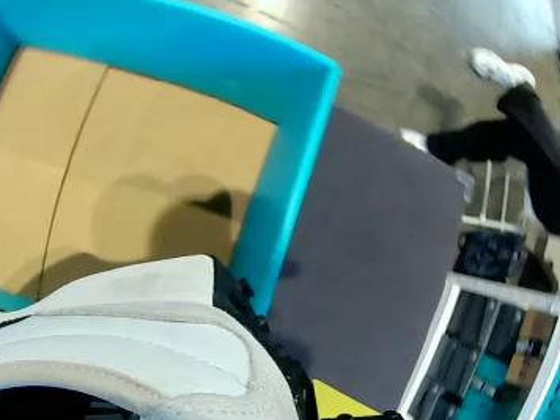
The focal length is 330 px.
Of the point at (203, 238) and the point at (357, 375), the camera is closer to the point at (203, 238).
Between the point at (338, 98) and the point at (151, 115), the lens is nearest to the point at (151, 115).
The z-distance from the camera to the point at (123, 87) is 323 mm.
In camera coordinates, the point at (131, 200) has a depth of 328 mm.
Looking through the camera, the point at (249, 181) is about 365 mm away.
The estimated distance from the point at (151, 115) to the point at (357, 375) is 421 mm.
